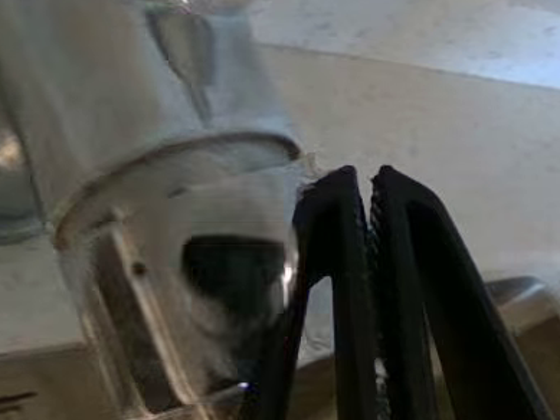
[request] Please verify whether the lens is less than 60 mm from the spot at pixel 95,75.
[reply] nope
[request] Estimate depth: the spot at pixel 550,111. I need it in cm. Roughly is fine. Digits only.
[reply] 45
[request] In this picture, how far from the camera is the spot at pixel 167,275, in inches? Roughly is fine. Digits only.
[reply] 6
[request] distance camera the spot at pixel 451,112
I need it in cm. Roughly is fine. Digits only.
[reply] 38
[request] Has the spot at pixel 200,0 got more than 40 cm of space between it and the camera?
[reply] nope
